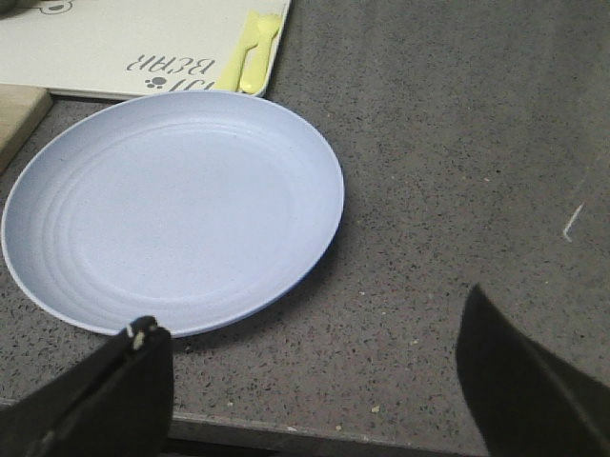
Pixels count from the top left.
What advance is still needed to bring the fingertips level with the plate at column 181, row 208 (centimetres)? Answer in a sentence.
The fingertips would come level with the plate at column 181, row 208 after a forward move of 23.2 cm.
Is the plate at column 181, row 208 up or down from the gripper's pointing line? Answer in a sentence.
To aim directly at the plate at column 181, row 208, the end effector must shift, in its own frame, down.
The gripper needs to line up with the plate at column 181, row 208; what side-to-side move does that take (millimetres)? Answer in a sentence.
The side-to-side move that centers the gripper on the plate at column 181, row 208 is 95 mm left.
